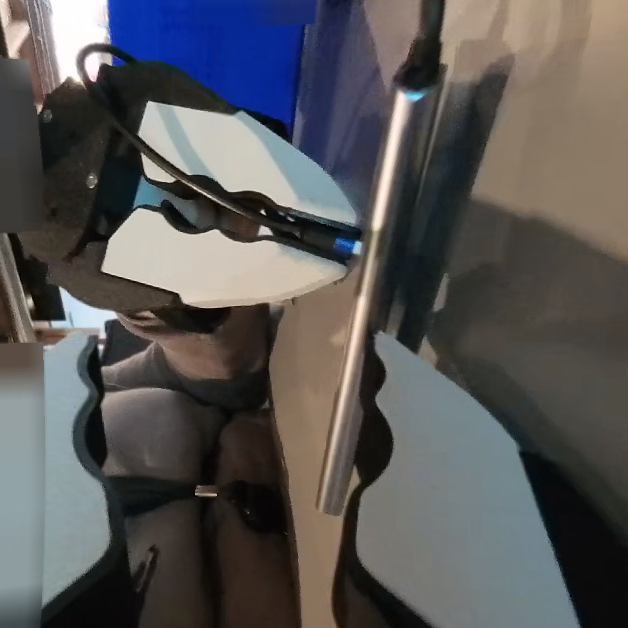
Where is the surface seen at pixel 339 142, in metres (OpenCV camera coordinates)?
(0.008, -0.072, 0.246)

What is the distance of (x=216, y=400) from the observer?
0.427 meters

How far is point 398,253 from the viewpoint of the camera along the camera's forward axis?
5.70 inches

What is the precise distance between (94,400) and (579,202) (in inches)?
3.56

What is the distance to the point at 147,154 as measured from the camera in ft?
0.607

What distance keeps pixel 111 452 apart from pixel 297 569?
15.4 cm

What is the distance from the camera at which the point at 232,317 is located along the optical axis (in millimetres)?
348

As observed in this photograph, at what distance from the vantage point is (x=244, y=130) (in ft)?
0.587

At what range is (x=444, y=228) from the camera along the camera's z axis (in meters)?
0.148

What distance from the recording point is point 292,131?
1.147ft

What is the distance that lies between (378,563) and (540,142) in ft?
0.271

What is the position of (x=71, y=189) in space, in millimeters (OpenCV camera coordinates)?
(-96, -48, 206)

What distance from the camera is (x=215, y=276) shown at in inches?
7.06

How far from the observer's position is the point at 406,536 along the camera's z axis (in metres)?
0.075

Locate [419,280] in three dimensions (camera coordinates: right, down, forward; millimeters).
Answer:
(27, -8, 160)
